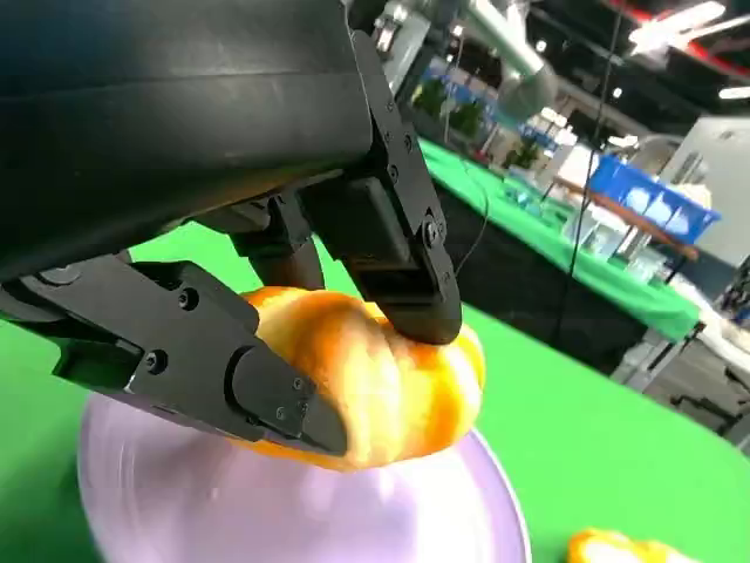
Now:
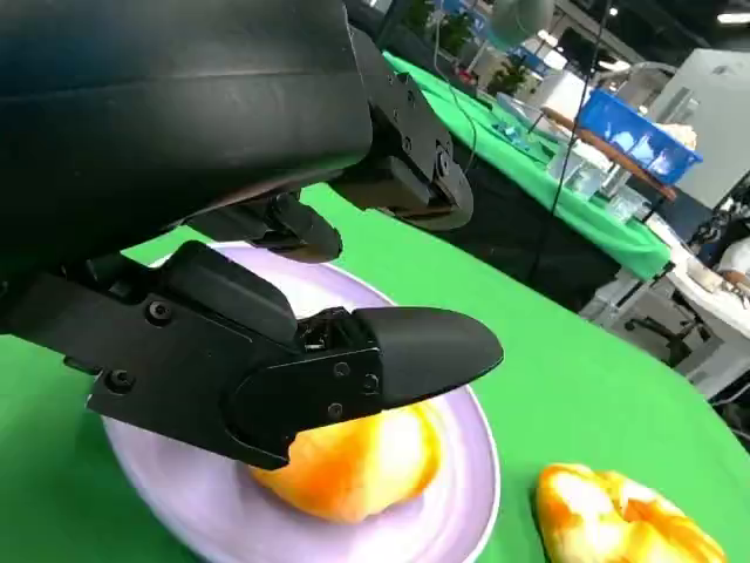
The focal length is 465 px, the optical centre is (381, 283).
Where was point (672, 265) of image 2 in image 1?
[702, 325]
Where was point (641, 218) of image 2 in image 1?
[664, 279]
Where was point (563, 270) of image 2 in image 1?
[587, 333]
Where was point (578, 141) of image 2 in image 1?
[591, 205]
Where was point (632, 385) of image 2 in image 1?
[670, 449]
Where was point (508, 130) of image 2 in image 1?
[520, 197]
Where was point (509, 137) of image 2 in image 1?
[521, 204]
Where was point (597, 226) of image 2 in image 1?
[618, 287]
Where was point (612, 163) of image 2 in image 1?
[628, 227]
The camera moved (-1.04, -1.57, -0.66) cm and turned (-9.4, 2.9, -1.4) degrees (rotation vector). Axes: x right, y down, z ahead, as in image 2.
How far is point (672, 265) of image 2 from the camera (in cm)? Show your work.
Match in image 1: (702, 325)
Lens distortion: small
Without the rotation = (702, 325) rotated by (9.4, -2.9, 1.4) degrees = (667, 256)
Parallax in y = 256 - 265 = -9 px, too small to triangulate
Depth by eye: about 91.3 cm
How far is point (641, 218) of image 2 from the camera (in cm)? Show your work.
Match in image 1: (664, 279)
Lens distortion: small
Without the rotation = (664, 279) rotated by (9.4, -2.9, 1.4) degrees = (637, 210)
Parallax in y = 210 - 218 = -8 px, too small to triangulate
Depth by eye: about 95.7 cm
